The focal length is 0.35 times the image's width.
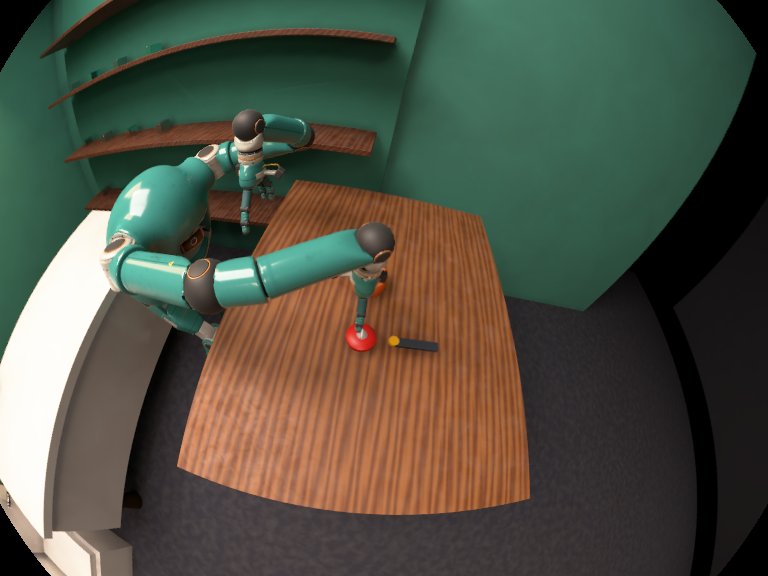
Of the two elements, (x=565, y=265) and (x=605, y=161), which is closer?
(x=605, y=161)

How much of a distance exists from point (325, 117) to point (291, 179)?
0.403 m

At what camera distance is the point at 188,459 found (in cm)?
42.1

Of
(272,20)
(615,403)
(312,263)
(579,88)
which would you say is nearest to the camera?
(312,263)

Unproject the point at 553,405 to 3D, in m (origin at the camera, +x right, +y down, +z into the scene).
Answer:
(1.203, 0.834, 1.490)

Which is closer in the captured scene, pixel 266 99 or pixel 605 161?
pixel 266 99

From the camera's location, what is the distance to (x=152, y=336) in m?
0.947

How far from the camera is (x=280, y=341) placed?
2.213ft

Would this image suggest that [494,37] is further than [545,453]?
No

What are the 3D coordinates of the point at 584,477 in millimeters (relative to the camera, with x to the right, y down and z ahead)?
(1419, 1341, 1149)

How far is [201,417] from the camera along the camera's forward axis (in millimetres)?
496

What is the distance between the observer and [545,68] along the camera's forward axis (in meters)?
0.745

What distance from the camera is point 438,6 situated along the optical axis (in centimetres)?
61.8

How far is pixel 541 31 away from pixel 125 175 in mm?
2625

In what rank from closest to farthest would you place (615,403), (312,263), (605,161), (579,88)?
(312,263) → (579,88) → (605,161) → (615,403)

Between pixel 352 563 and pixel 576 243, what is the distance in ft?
7.749

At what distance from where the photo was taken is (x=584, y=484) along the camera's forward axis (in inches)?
43.88

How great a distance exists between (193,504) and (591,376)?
2.900 metres

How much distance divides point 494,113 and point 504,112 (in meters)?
0.051

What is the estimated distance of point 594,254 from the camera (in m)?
1.574

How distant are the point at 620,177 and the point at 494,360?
1455 mm

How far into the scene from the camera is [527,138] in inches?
41.32

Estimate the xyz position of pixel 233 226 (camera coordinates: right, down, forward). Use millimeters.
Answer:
(-1065, -435, 1638)
